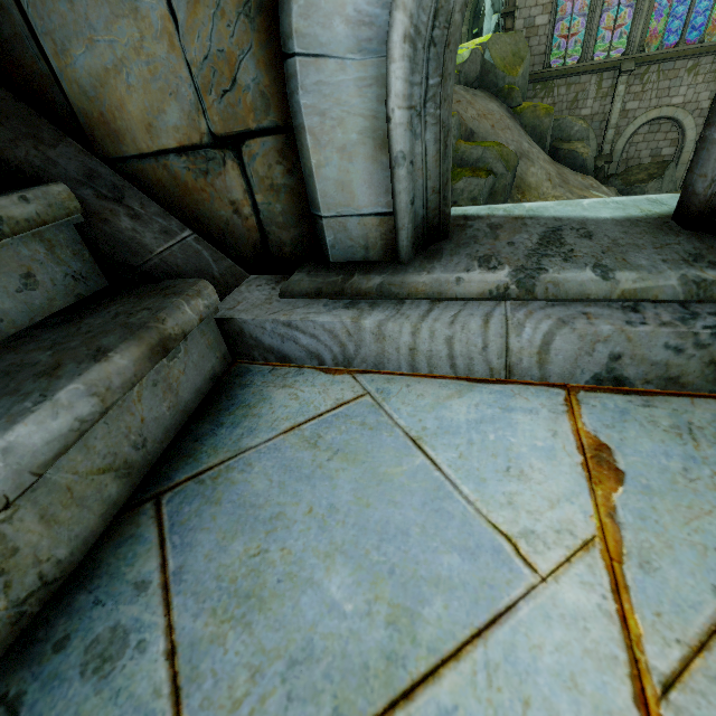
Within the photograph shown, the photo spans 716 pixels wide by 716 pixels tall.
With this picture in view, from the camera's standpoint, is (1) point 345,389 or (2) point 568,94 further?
(2) point 568,94

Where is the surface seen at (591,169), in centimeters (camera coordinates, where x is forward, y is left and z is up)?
(1922, -1252, 1012)

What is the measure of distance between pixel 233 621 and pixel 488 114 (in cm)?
2205

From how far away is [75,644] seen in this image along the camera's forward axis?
1.75ft

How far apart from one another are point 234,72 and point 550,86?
27676 millimetres

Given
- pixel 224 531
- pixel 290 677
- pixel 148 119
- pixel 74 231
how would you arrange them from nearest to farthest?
pixel 290 677
pixel 224 531
pixel 74 231
pixel 148 119

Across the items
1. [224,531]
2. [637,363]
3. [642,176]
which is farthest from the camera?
[642,176]

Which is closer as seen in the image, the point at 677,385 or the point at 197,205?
the point at 677,385

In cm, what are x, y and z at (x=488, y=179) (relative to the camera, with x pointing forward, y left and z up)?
(1605, -584, 800)

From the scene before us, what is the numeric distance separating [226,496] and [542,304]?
0.79m

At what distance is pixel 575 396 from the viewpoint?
2.57 ft

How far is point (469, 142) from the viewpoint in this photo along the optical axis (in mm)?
16406

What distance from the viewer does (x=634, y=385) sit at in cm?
78

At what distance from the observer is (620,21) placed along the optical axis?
46.3 metres

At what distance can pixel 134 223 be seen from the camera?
1.05m

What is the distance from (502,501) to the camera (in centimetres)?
62

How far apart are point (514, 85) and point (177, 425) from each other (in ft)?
81.4

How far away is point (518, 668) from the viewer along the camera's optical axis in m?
0.45

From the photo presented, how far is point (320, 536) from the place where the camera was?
2.01ft

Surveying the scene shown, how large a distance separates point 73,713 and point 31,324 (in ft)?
2.59

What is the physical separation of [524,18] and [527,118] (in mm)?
6194

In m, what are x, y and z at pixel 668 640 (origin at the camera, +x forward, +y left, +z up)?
(0.45, -0.39, -0.35)
